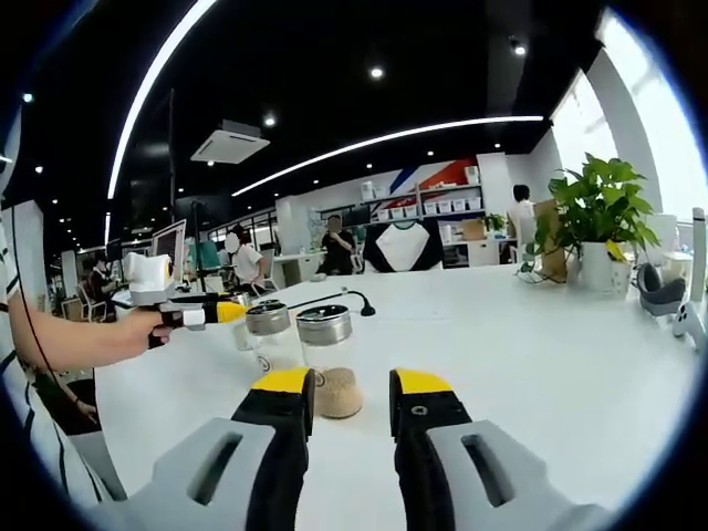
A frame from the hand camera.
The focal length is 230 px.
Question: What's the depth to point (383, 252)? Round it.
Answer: 1.4 m.

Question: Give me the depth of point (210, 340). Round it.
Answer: 0.5 m.

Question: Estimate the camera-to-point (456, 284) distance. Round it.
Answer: 0.7 m.

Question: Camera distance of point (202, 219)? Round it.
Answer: 1.8 m.

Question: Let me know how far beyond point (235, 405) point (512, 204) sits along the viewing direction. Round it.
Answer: 3.8 m.

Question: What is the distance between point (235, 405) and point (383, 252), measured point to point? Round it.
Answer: 1.2 m.

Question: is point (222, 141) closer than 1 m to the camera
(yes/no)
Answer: No.

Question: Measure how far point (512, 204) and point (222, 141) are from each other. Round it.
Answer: 5.4 m.

